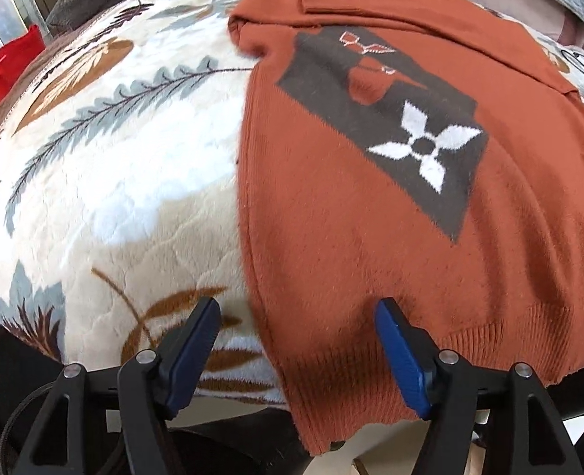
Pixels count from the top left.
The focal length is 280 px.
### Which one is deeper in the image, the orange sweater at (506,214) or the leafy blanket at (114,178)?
The leafy blanket.

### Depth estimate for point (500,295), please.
11.4 cm.

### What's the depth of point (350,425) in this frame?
11.5 cm.

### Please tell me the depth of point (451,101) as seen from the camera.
16.7 cm.

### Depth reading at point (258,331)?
12.2 cm.

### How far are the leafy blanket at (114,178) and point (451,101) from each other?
24.7 cm.

